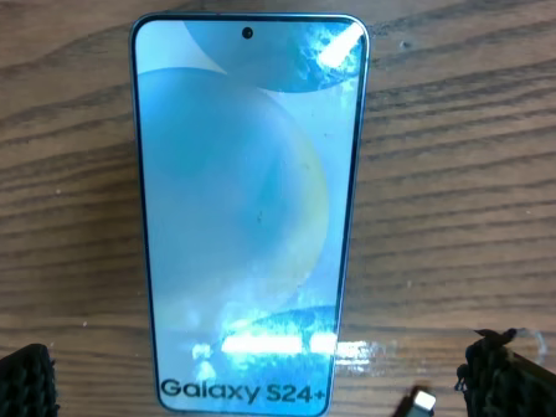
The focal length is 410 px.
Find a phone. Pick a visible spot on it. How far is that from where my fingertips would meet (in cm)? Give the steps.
Where the fingertips would meet: at (243, 366), depth ≈ 9.5 cm
Phone: at (248, 80), depth ≈ 12.8 cm
Forward = object depth − fingertip depth = 12.8 − 9.5 = 3.3 cm
Right of the fingertips ≈ 0.1 cm
Down from the fingertips ≈ -8.0 cm
Straight-line distance = √(forward² + right² + down²) = √(3.3² + 0.1² + (-8.0)²) = 8.7 cm
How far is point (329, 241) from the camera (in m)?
0.146
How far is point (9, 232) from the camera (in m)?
0.160
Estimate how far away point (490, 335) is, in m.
0.167
